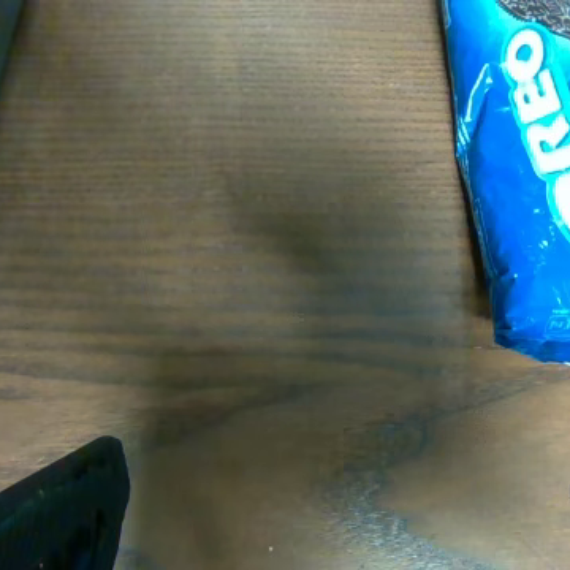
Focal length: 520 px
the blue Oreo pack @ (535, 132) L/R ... right
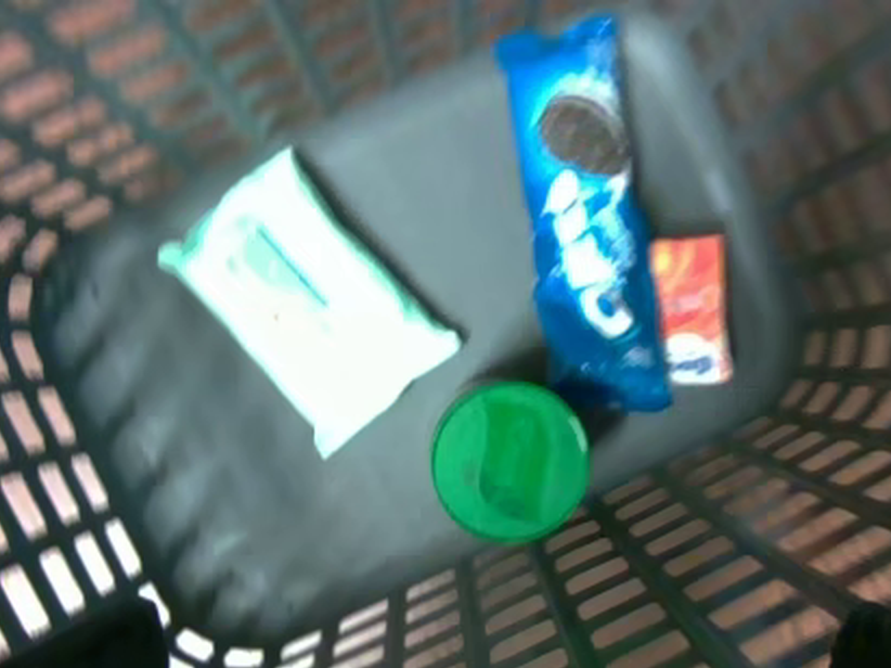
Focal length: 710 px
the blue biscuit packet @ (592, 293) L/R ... right
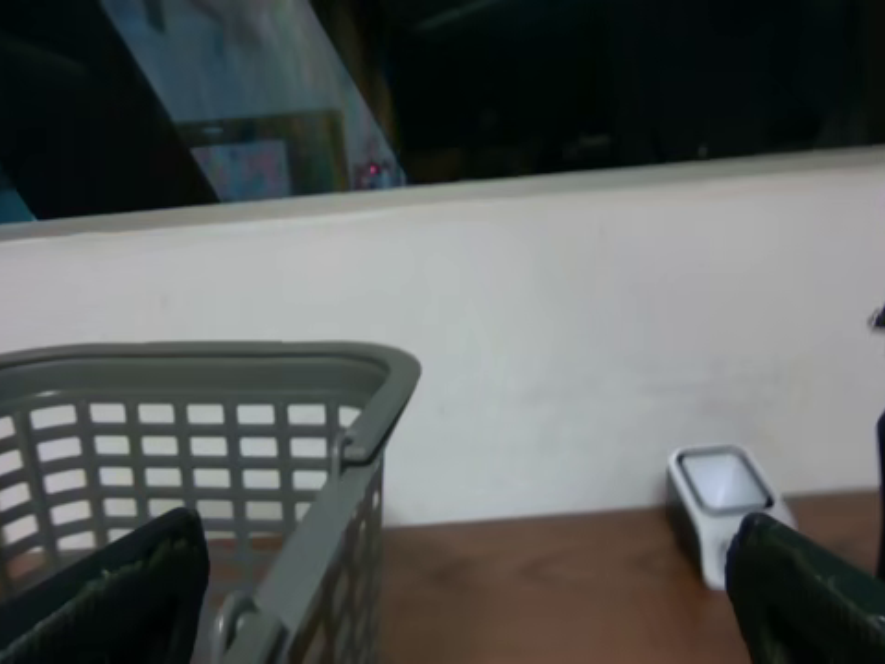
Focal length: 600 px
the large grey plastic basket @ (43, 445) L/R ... left
